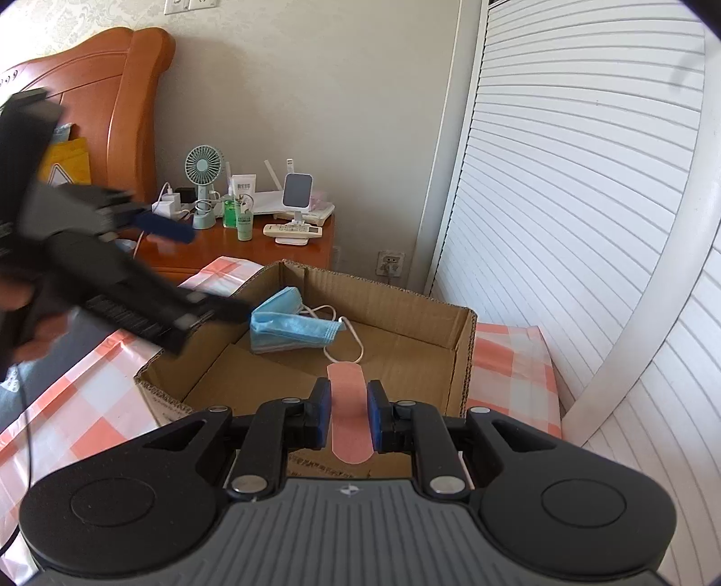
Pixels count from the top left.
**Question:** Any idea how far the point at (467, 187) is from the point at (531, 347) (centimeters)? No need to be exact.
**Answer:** approximately 53 centimeters

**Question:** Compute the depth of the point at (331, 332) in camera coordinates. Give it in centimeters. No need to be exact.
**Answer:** approximately 33 centimeters

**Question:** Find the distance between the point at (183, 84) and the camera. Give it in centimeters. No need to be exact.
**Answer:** approximately 72 centimeters

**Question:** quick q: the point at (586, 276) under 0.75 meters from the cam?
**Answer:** yep

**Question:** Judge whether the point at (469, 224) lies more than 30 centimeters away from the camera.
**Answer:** yep

